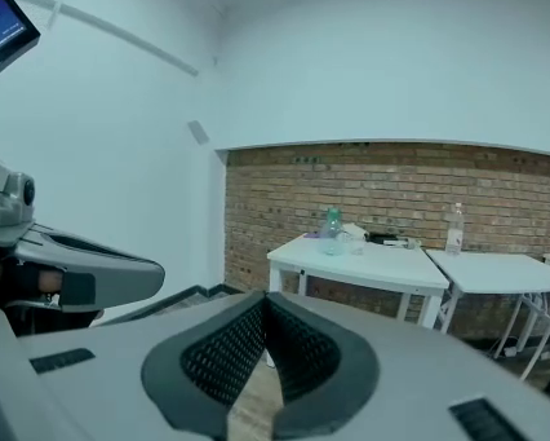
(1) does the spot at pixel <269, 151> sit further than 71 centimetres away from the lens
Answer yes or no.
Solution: yes
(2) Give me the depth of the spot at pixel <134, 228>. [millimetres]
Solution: about 1179 millimetres
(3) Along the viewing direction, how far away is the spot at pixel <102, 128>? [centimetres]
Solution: about 85.4 centimetres
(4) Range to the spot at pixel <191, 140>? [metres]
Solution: about 1.461 metres
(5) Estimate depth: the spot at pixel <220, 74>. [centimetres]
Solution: about 153.2 centimetres
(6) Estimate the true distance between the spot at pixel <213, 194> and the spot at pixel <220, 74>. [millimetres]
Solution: about 1197 millimetres
